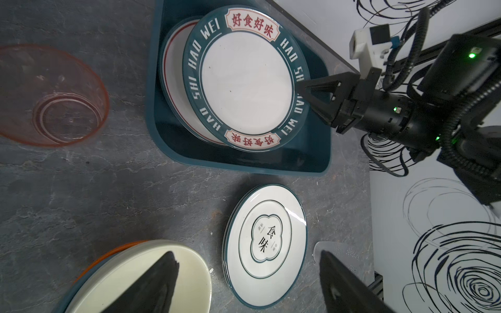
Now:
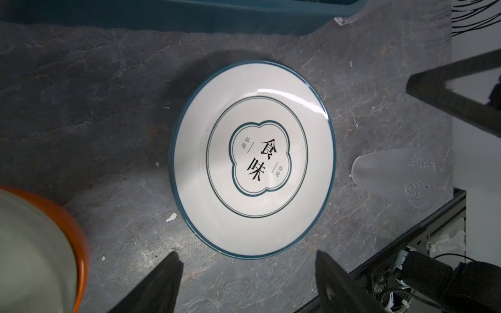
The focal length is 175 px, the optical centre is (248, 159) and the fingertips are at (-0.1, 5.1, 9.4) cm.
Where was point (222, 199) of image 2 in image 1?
[243, 263]
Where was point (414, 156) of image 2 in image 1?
[349, 248]
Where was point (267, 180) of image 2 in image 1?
[268, 253]
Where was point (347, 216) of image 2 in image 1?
[309, 285]
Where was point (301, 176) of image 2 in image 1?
[286, 252]
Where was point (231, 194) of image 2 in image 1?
[248, 260]
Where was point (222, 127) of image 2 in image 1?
[250, 216]
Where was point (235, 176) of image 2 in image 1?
[252, 247]
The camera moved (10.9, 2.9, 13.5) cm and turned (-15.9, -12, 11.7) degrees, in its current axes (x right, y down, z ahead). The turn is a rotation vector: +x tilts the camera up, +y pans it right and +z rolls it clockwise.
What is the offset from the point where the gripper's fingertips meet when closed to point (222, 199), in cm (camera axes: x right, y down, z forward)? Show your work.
In image 1: (243, 263)
Lens distortion: small
With the camera's turn undone = (243, 263) rotated by (15.9, 12, -11.7) degrees = (293, 203)
Shift in x = 293 - 222 = 71 px
Pixels from centre = 293 - 248 = 45 px
Depth = (focal length · move right - pixels from centre · move ahead) / shift = (175 · 10.9 - 45 · 13.5) / 71 = (1907.5 - 607.5) / 71 = 1300 / 71 = 18.3 cm
Right of the camera ≈ -2.7 cm
Down from the camera ≈ 3.9 cm
From the fingertips = (right, down, depth) - fingertips = (-2.7, 3.9, 18.3) - (-0.1, 5.1, 9.4) = (-2.6, -1.2, 8.9) cm
Is that point where the fingertips would close? no
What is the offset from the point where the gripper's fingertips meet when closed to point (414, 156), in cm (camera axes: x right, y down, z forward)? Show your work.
In image 1: (349, 248)
Lens distortion: small, but non-square pixels can throw off triangulation
Estimated depth ≈ 21.8 cm
Right of the camera = (x - centre x) · depth / focal length = (414 - 248) · 21.8 / 175 = 20.7 cm
Down from the camera = (y - centre y) · depth / focal length = (156 - 159) · 21.8 / 175 = -0.4 cm
From the fingertips = (right, down, depth) - fingertips = (20.7, -0.4, 21.8) - (-0.1, 5.1, 9.4) = (20.8, -5.5, 12.4) cm
Is that point where the fingertips would close? no
